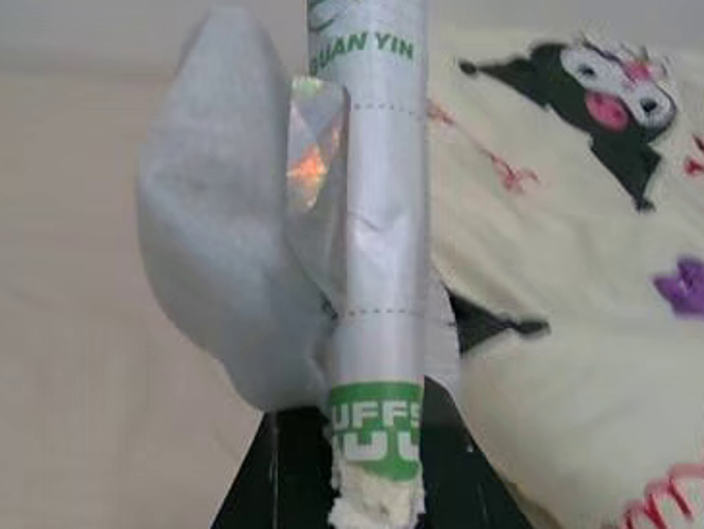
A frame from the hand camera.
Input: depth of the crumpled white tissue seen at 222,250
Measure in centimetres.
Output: ~8.4 cm
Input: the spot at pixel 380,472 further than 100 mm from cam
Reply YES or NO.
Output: NO
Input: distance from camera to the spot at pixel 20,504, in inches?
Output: ~16.2 in
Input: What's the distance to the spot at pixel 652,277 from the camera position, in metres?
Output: ~0.620 m
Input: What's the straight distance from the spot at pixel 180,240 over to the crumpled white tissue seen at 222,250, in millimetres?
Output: ~5 mm
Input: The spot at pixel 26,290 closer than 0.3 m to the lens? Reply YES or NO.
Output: NO
